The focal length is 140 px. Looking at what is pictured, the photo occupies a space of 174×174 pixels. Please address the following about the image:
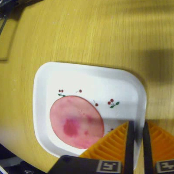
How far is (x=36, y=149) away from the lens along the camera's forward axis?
0.26m

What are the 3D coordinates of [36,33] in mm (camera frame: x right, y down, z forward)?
(-101, -103, 237)

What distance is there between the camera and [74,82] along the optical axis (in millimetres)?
187

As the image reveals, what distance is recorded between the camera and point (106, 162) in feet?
0.25

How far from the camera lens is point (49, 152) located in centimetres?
20.4

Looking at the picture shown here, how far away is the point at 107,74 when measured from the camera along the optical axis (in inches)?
6.36

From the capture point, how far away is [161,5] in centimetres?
12.9

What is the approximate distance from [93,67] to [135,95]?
61mm

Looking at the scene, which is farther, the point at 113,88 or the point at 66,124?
the point at 66,124

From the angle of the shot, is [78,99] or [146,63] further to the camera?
[78,99]

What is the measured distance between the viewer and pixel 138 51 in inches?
5.91

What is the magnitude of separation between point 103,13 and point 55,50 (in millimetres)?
94

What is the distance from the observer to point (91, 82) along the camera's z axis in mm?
175

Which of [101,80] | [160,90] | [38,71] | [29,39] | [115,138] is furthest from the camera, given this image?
[29,39]

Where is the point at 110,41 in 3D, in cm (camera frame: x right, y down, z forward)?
(2.7, -6.5, 16.7)

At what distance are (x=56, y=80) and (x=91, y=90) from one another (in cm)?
5.8

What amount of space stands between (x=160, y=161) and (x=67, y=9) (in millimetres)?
248

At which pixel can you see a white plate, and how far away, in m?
[88, 86], 0.177 m
